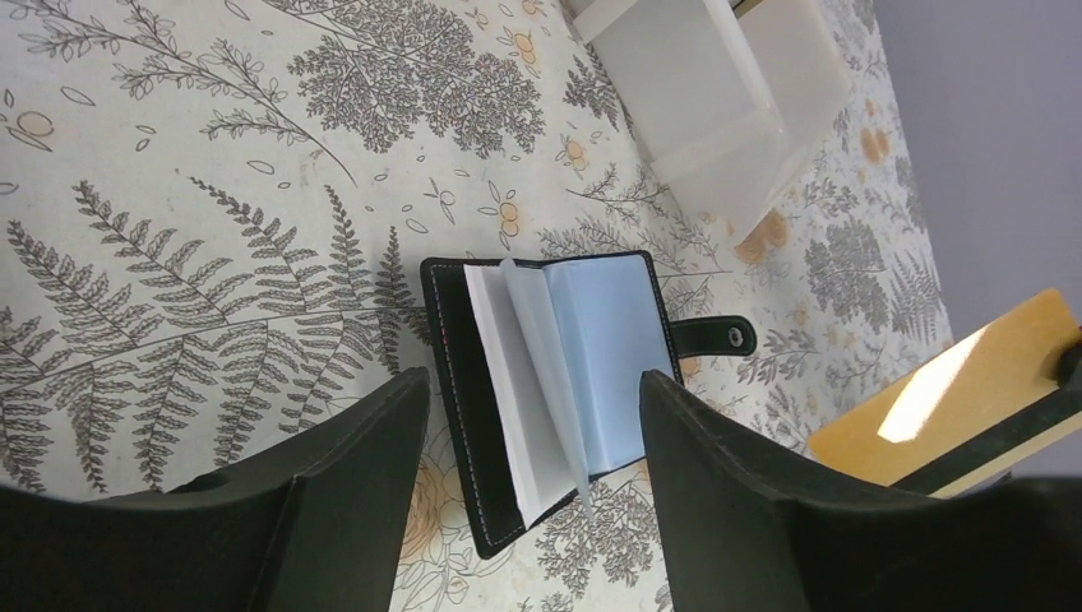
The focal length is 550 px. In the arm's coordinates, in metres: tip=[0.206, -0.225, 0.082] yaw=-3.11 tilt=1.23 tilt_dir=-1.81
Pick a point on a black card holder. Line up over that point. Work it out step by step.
Black card holder: pixel (715, 334)
Where the gripper would land: (461, 394)
Offset right in the image ≈ 0.154 m
Offset up in the image ≈ 0.044 m
Image right, in the arm's axes = (cos(yaw), sin(yaw)) = (cos(-3.11), sin(-3.11)) = (-1.000, -0.032)
Image up, in the arm's axes = (-sin(yaw), cos(yaw)) = (0.032, -1.000)
Move = offset right × image right + offset up × image up = 0.154 × (-1.000, -0.032) + 0.044 × (0.032, -1.000) = (-0.153, -0.049) m
New position = tip + move = (0.206, -0.225) + (-0.153, -0.049) = (0.053, -0.274) m
Distance to move = √((-0.153)² + (-0.049)²) = 0.161 m
Lined up before moving (within 0.02 m)? 0.161 ≥ 0.02, so no
